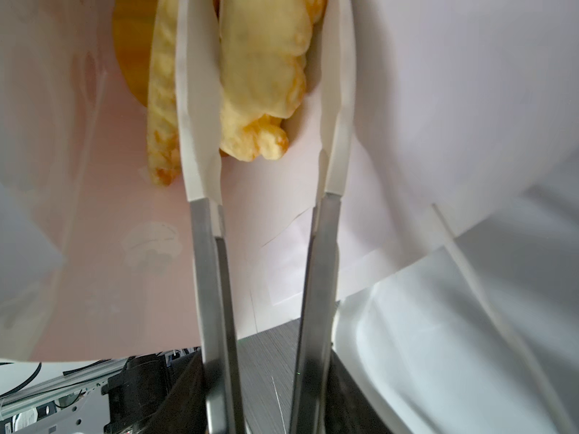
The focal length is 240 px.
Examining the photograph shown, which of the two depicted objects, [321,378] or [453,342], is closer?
[321,378]

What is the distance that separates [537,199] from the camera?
8.0 cm

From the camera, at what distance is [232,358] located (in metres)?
0.075

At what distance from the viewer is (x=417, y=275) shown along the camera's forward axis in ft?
0.367

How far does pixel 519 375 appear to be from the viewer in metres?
0.089

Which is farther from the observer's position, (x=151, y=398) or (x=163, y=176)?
(x=151, y=398)

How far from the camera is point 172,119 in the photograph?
0.479 ft

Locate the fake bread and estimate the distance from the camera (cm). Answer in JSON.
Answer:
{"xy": [257, 86], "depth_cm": 12.0}

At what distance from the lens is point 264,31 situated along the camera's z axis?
110mm

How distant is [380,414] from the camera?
13.5cm

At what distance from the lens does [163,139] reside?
0.509 feet

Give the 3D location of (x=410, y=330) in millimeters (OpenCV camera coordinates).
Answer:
(55, 49, 117)

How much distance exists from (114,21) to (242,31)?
0.122 meters

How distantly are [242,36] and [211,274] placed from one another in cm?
10.1

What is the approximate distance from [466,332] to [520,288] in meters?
0.025

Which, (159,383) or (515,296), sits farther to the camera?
(159,383)

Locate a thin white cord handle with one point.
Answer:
[461, 263]

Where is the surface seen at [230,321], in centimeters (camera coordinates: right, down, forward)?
(-1.9, 3.2, 7.7)

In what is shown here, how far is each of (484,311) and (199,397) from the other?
102 mm
